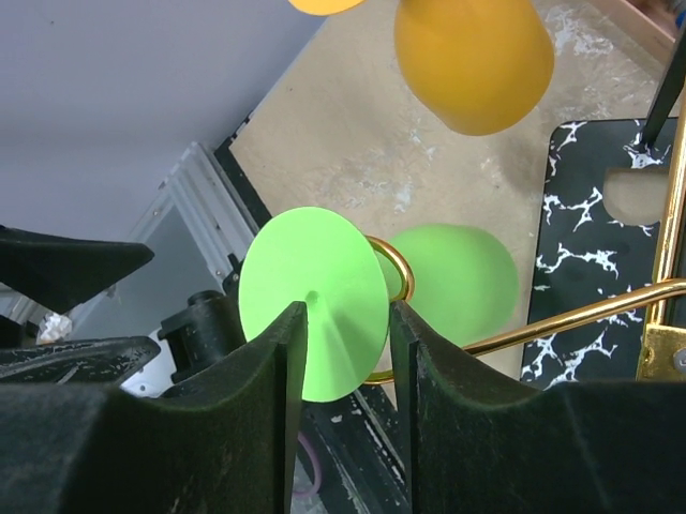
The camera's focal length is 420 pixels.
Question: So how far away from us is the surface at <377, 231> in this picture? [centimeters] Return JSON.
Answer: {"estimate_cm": 46.5}

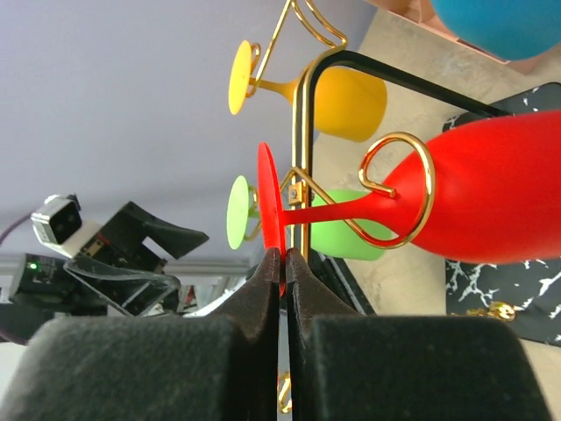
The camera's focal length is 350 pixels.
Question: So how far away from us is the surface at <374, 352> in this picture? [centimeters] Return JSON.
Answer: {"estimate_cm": 3.2}

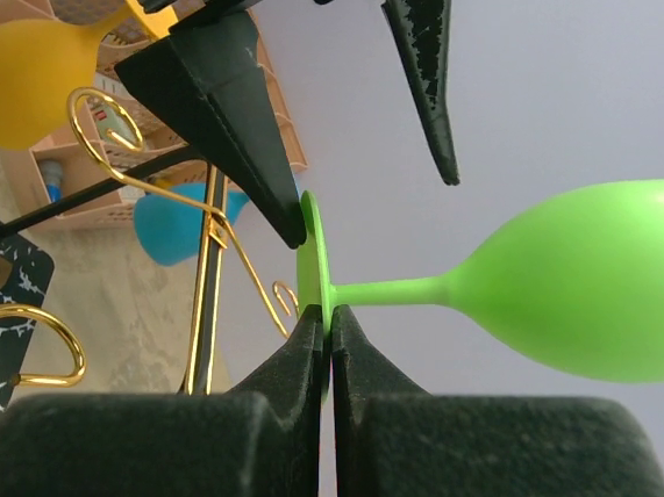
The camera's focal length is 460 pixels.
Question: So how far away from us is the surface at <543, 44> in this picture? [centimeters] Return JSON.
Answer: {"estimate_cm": 69.8}

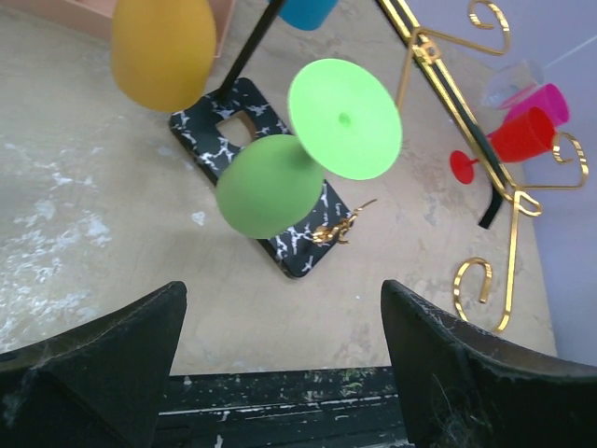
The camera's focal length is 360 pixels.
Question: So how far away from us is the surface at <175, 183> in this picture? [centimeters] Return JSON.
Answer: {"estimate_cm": 43.8}

